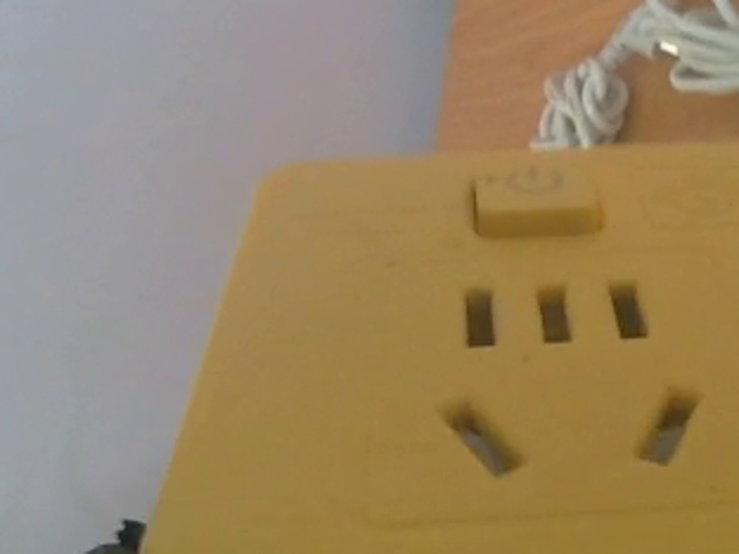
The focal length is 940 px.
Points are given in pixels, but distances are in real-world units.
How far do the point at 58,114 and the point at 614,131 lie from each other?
1.275 feet

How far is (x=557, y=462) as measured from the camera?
0.067m

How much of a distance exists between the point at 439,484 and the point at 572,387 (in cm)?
1.4

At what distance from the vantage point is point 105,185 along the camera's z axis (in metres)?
0.696

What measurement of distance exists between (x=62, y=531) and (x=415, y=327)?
65.6cm

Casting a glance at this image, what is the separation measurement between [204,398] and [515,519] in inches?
1.10

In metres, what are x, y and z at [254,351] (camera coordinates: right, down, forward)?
(-0.009, 0.006, 0.082)

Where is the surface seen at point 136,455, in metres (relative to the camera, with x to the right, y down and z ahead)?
(-0.165, 0.128, 0.701)

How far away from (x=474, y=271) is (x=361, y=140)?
0.709 metres

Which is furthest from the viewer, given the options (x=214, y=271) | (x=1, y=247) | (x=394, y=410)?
(x=214, y=271)

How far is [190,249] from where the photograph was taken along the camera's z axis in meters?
0.722

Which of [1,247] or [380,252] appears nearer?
[380,252]

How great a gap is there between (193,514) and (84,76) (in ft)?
2.194

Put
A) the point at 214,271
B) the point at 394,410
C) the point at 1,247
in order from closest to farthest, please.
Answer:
the point at 394,410
the point at 1,247
the point at 214,271

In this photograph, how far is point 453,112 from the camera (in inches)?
29.06

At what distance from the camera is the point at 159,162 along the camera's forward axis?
0.713 metres

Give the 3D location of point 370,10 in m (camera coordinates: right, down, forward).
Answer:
(0.003, -0.225, 0.793)

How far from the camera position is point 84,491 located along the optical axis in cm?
68.4

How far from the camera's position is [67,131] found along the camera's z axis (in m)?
0.686

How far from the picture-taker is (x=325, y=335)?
8.2 centimetres

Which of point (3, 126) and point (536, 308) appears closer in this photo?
point (536, 308)

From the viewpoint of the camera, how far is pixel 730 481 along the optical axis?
2.50 inches
